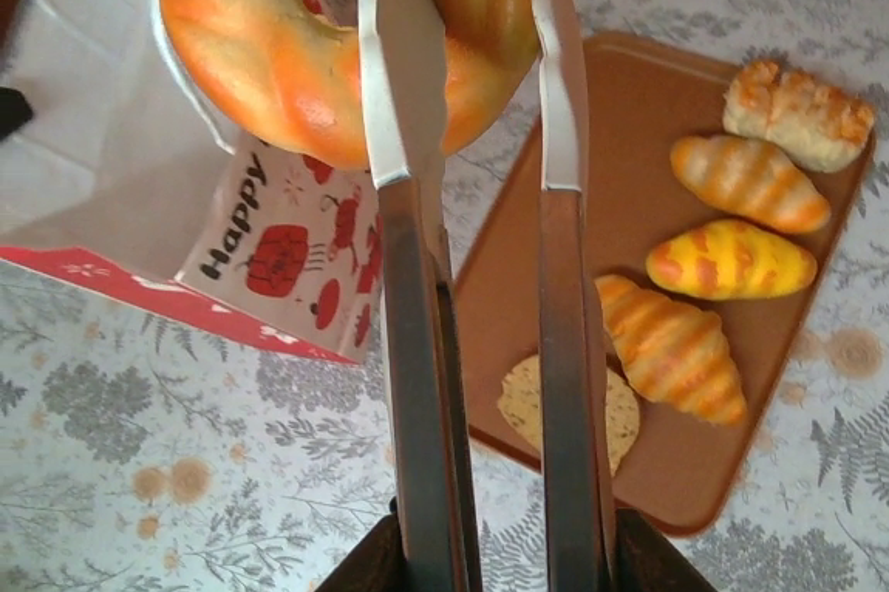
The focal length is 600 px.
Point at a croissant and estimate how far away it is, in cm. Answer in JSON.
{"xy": [671, 345], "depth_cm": 43.6}
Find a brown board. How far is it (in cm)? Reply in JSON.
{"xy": [654, 93], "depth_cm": 52.9}
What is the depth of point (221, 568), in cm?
51.4
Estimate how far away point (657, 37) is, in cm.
54.5
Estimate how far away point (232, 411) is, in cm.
54.1
